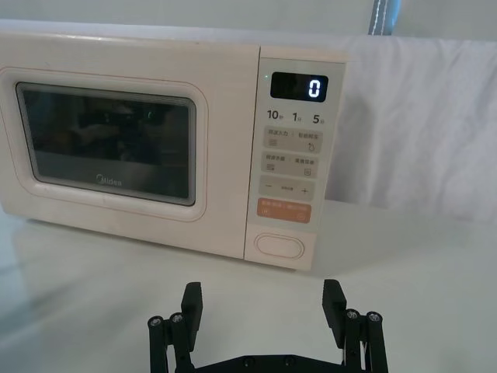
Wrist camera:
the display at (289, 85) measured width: 23 millimeters
